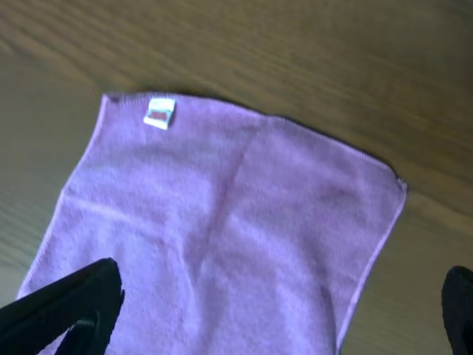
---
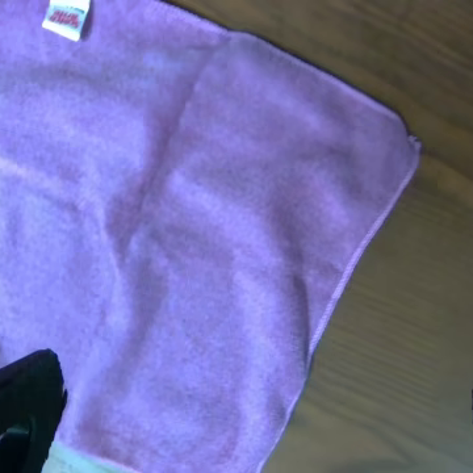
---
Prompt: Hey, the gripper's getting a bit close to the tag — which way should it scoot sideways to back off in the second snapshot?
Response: Right

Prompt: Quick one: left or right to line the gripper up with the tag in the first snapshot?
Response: Left

